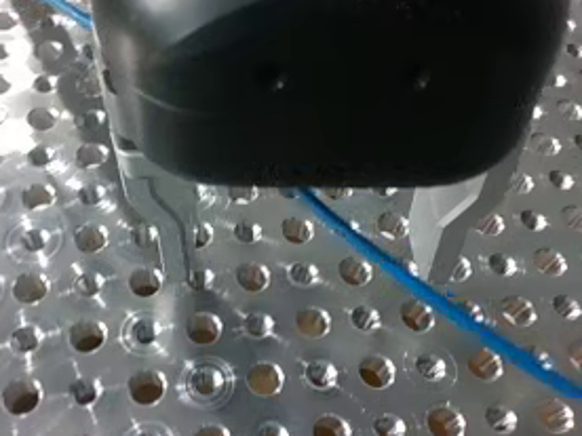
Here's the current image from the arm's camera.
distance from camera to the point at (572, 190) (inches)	8.0
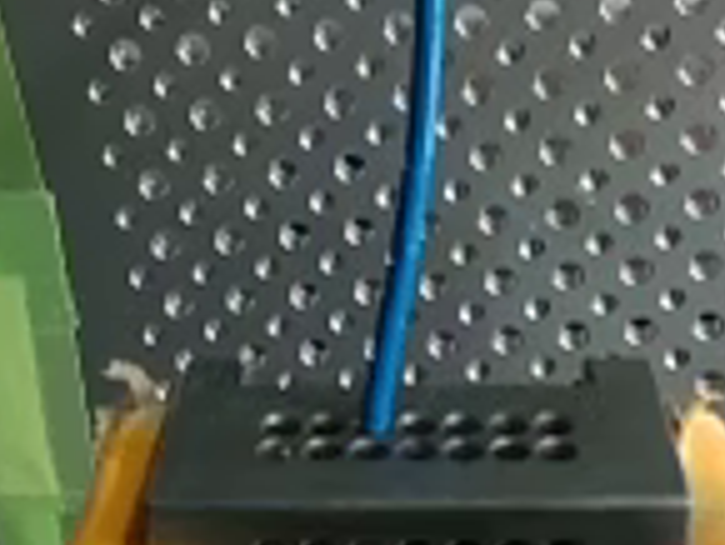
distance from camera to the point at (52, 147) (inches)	17.6
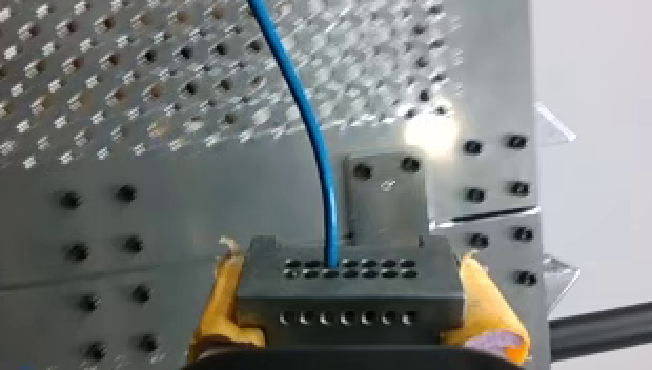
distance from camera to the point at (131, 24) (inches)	14.2
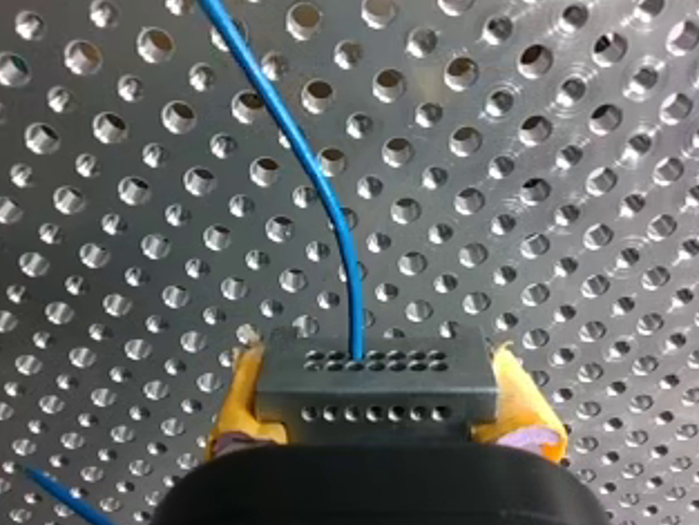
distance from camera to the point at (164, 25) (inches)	7.1
